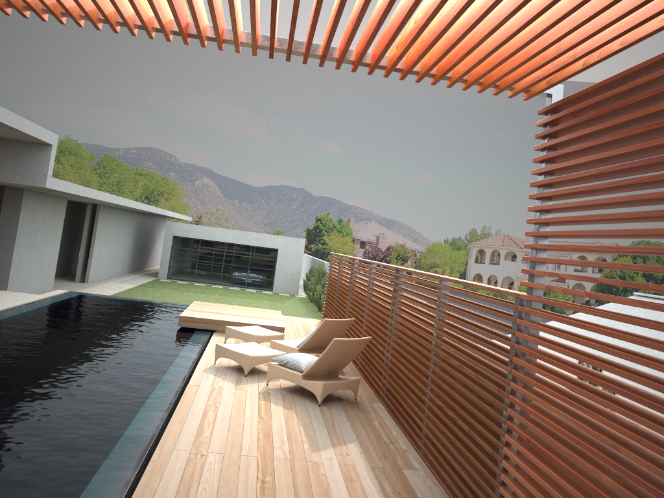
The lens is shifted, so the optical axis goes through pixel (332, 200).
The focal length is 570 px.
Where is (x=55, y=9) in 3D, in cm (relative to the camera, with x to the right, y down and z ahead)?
(-168, -116, 348)

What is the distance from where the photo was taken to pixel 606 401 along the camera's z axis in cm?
283

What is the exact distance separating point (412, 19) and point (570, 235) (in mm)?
1564

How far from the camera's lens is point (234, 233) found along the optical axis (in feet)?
92.0

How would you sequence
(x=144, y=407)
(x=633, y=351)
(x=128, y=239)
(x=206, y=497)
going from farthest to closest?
(x=128, y=239)
(x=144, y=407)
(x=206, y=497)
(x=633, y=351)

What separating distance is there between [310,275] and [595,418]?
24649 mm

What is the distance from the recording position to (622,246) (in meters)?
2.87

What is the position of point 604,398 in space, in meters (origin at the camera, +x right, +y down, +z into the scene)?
(1.38, 1.00, 2.89)

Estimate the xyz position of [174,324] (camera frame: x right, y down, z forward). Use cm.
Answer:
(-307, 241, 1118)

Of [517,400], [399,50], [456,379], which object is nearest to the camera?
[399,50]

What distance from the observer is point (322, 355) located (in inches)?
270

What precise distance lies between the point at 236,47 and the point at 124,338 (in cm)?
704

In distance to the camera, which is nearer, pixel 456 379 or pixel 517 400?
pixel 517 400

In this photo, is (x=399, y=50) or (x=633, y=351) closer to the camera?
(x=633, y=351)

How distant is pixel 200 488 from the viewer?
4.23 metres

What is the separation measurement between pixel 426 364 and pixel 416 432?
69 cm

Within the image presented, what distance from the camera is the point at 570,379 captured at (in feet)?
10.8

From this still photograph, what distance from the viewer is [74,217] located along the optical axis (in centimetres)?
2332

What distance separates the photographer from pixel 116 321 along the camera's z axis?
10.6 m

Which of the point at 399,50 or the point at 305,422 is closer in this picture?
the point at 399,50

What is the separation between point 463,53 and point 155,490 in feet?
12.0

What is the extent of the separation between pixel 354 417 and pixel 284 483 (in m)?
2.10

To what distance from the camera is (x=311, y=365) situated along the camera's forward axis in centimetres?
696
